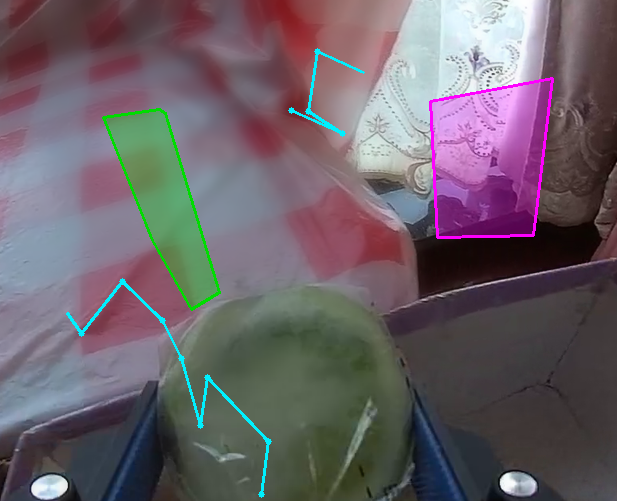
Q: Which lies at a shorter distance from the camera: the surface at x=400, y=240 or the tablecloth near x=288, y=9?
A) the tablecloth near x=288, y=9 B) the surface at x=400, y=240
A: B
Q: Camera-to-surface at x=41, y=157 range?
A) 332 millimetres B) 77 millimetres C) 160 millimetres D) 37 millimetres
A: A
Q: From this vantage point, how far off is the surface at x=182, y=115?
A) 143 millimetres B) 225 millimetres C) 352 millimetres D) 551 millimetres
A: C
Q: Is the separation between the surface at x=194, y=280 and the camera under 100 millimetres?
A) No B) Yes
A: A
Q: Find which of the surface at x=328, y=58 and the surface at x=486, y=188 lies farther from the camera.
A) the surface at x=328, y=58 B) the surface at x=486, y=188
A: B
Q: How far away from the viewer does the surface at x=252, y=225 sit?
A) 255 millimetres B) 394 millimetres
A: A
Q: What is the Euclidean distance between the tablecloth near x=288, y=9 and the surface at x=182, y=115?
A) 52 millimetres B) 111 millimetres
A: B
